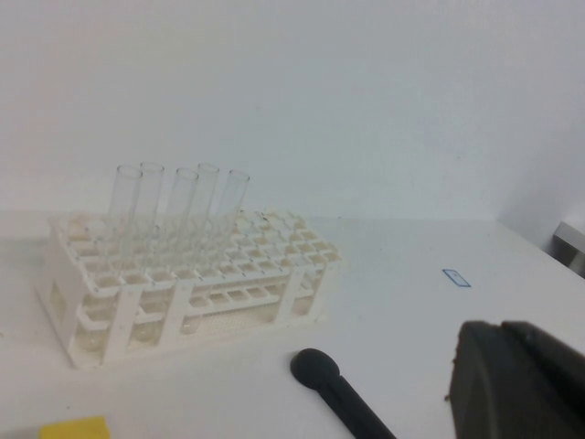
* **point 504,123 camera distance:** 85.2 cm
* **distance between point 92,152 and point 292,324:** 27.1 cm
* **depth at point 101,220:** 45.4 cm
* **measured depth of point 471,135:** 83.2 cm
